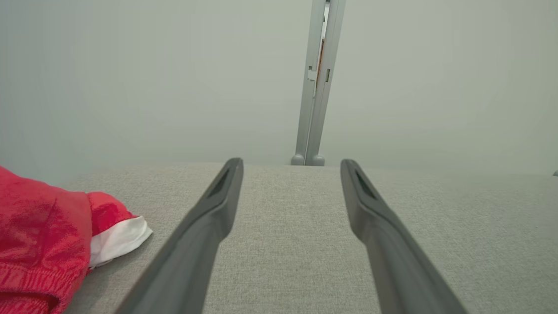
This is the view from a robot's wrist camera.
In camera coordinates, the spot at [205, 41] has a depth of 0.601 m.
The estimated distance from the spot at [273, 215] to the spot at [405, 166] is 0.656 m.
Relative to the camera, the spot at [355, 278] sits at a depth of 0.237 m.
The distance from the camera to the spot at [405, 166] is 0.803 m.
